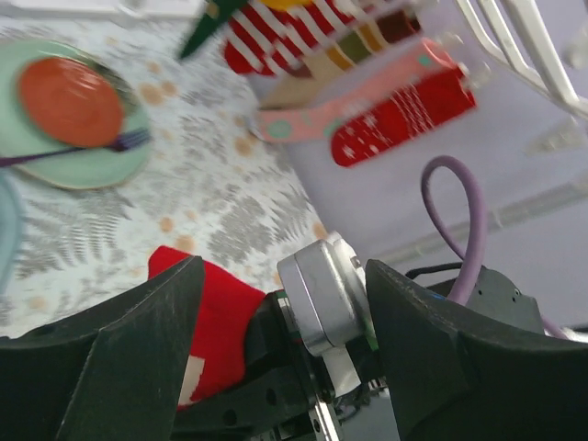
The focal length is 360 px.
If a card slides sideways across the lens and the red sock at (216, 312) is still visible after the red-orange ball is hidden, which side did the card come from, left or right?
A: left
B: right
A

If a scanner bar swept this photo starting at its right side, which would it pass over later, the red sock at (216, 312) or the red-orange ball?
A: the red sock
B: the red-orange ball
B

